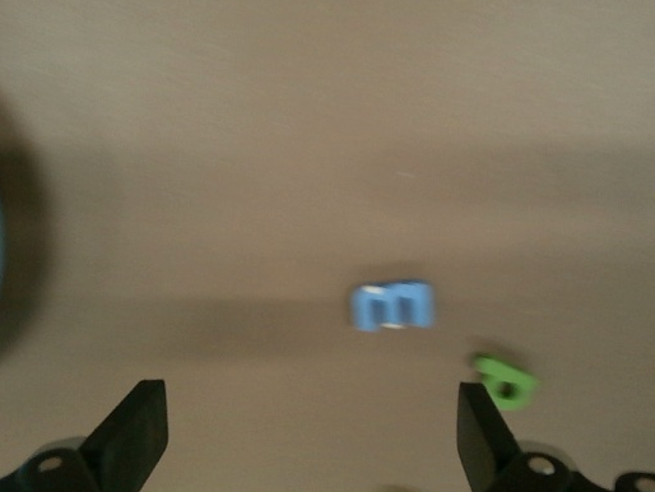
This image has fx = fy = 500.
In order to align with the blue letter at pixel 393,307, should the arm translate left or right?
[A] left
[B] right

B

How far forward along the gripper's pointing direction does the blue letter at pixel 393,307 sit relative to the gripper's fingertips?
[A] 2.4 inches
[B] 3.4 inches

B

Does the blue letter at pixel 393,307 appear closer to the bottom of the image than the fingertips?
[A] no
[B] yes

A

